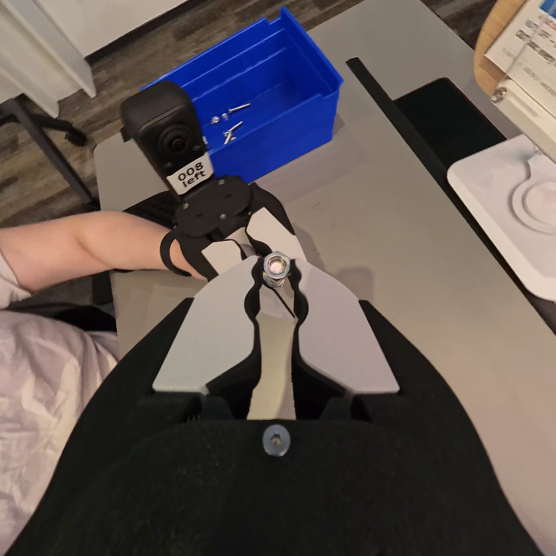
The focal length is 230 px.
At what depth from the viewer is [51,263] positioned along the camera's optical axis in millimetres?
342

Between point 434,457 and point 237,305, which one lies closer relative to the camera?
point 434,457

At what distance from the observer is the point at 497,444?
10.30 inches

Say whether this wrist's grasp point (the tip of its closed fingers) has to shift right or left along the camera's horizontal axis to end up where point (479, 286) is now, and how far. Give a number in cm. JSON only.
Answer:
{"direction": "right", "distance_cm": 26.6}

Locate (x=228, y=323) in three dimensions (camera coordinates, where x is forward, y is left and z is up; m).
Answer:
(0.082, 0.017, -0.016)

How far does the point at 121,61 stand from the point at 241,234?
274.7 cm

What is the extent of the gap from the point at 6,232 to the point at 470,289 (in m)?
0.633

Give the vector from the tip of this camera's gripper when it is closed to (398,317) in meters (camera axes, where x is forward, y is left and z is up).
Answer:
(0.175, -0.165, -0.063)

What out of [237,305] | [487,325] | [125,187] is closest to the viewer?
[237,305]

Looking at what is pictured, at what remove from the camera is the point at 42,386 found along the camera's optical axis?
31.5 centimetres

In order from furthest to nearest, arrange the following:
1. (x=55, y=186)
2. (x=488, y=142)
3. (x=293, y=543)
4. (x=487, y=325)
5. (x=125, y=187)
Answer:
1. (x=55, y=186)
2. (x=125, y=187)
3. (x=488, y=142)
4. (x=487, y=325)
5. (x=293, y=543)

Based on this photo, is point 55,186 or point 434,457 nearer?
point 434,457

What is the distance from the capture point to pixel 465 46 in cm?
41.0

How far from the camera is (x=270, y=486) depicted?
0.139ft

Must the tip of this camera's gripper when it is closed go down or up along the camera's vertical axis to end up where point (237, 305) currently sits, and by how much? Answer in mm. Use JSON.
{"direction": "down", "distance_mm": 20}

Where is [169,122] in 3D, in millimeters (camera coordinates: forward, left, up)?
(148, 69, 99)

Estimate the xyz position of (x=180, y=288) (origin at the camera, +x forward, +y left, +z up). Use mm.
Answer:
(403, 169, -19)

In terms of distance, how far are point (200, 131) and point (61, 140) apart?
2.485 m

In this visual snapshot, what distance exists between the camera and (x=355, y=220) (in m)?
0.368

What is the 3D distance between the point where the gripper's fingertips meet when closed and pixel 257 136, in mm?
277

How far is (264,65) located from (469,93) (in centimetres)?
35.7

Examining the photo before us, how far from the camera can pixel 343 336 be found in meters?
0.078

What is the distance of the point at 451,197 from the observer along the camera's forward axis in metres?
0.345

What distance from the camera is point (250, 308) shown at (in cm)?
9.4

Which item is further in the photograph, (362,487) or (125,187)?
(125,187)

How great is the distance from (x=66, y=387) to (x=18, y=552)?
416mm

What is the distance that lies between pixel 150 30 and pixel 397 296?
9.560 feet
